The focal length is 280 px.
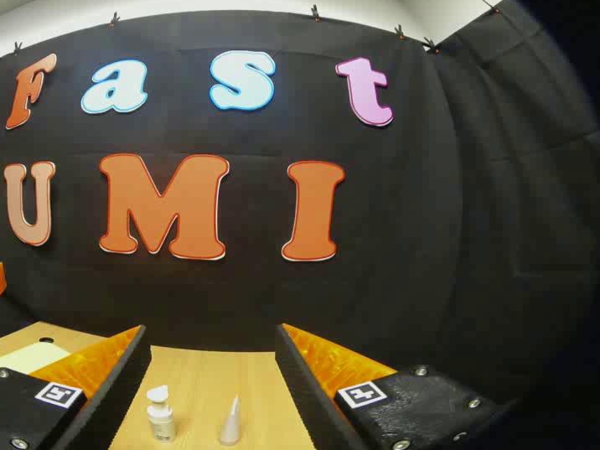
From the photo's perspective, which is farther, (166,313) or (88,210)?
(166,313)

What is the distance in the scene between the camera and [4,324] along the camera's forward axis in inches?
16.25

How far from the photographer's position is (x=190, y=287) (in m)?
0.66

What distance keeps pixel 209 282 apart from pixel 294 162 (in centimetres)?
43.1

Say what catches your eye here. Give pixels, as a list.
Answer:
- white cone-shaped tube [230,421]
- suitcase [19,359]

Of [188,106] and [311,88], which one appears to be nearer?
[188,106]

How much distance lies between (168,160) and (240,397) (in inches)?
28.33

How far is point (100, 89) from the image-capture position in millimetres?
547

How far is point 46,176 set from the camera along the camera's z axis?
491 millimetres

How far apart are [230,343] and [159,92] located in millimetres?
878

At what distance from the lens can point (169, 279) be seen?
64.1cm

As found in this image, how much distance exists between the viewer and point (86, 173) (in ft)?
1.79

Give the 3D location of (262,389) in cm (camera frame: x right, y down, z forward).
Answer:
(-5.3, 48.2, 57.6)

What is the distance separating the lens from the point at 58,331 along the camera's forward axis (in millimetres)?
549

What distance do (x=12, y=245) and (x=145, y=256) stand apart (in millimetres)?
498

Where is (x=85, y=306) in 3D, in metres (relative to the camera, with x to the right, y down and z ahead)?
(-0.617, 0.302, 0.582)

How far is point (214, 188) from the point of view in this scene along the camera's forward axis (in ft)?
2.10
